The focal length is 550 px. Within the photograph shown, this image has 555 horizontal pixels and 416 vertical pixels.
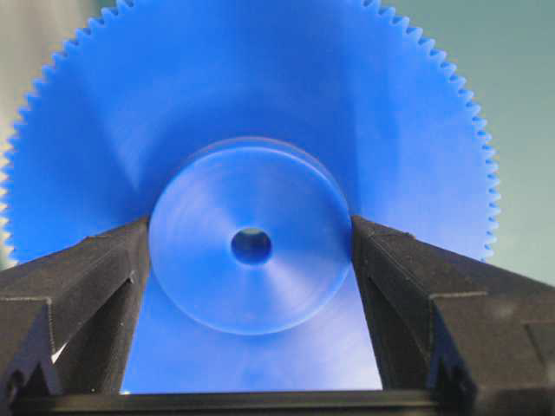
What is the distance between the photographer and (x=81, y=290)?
4.51 inches

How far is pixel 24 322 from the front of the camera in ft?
0.305

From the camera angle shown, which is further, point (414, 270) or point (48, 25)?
point (48, 25)

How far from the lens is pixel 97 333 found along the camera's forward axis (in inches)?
5.28

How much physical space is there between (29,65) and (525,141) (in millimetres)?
244

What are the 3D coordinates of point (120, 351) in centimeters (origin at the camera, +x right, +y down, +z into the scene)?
(-3.7, 3.7, 14.0)

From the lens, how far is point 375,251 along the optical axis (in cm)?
13.1

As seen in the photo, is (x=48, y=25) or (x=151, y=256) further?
(x=48, y=25)

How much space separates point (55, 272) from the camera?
11.5cm

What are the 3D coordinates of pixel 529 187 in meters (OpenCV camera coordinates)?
(0.136, -0.009, 0.286)

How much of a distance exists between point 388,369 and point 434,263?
30 mm

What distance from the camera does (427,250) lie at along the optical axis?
0.407 feet

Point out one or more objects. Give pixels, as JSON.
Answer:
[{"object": "large gear", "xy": [261, 113]}]

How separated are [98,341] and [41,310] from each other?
0.038m

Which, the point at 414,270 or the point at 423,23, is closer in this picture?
the point at 414,270

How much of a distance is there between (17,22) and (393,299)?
8.42 inches

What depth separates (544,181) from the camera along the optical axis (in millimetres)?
285

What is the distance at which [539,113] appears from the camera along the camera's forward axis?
0.272 m
